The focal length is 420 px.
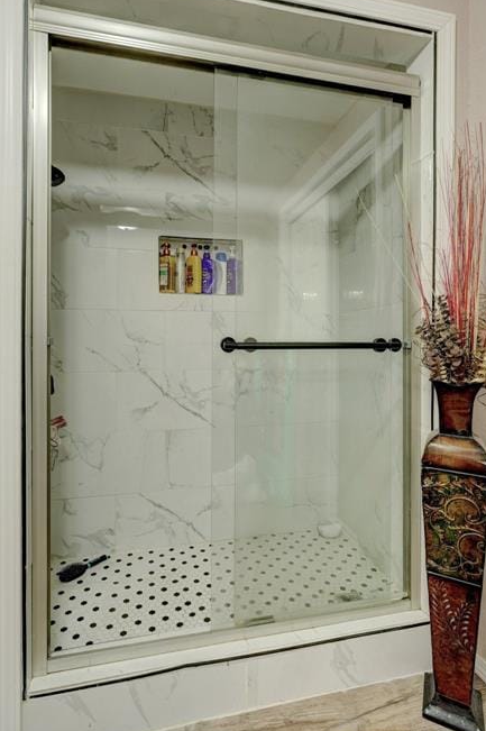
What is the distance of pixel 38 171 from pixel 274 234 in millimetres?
740

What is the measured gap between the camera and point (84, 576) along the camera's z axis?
5.84 ft

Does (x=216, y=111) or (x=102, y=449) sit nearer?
(x=216, y=111)

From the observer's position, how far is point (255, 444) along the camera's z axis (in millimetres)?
1442

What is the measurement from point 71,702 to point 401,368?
138 cm

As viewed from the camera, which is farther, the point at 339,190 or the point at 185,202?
the point at 185,202

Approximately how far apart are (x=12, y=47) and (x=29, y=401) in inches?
35.2

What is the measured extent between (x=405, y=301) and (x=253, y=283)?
535mm

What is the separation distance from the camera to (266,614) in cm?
139

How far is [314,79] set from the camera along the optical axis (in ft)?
4.36

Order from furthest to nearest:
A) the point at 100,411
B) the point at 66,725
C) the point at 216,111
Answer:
1. the point at 100,411
2. the point at 216,111
3. the point at 66,725

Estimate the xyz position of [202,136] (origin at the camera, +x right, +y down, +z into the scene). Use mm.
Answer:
(-196, -1109, 1994)

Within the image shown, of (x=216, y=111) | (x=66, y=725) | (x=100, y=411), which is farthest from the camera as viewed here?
(x=100, y=411)

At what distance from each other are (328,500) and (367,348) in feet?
1.96

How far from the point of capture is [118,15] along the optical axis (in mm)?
1247

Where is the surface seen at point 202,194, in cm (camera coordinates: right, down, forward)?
(-20, -83, 201)

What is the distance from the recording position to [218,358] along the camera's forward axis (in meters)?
1.40

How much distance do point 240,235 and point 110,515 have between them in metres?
1.45

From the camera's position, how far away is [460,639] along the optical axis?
3.98 ft

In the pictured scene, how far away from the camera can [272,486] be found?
1489mm

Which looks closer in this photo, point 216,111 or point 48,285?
point 48,285

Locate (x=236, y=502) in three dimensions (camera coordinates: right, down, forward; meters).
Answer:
(-0.02, 0.46, 1.46)

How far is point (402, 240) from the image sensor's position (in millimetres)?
1472
